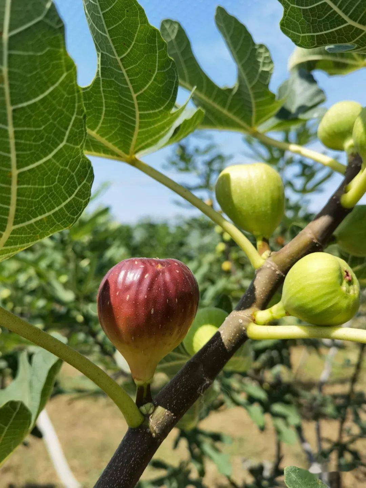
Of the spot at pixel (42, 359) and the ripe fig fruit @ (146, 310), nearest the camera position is the ripe fig fruit @ (146, 310).
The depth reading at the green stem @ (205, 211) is 33 cm.
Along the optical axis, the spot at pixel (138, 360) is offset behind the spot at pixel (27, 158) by 4 cm.
